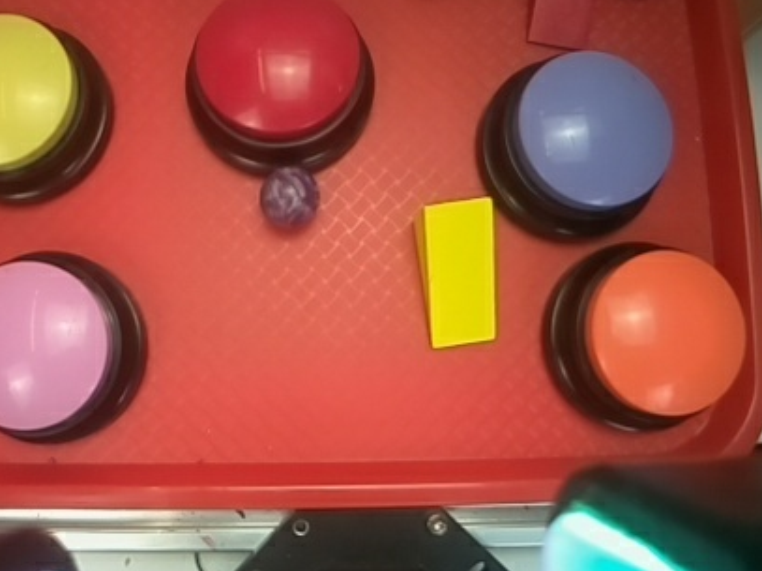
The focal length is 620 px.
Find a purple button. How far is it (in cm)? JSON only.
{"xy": [592, 128], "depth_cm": 25.3}
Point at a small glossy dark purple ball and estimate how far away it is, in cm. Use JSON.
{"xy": [287, 197], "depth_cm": 26.2}
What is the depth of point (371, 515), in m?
0.27
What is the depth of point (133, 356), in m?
0.27
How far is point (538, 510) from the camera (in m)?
0.28
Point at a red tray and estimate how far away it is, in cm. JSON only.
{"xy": [315, 480], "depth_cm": 26.9}
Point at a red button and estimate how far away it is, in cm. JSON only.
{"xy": [279, 60], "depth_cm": 25.2}
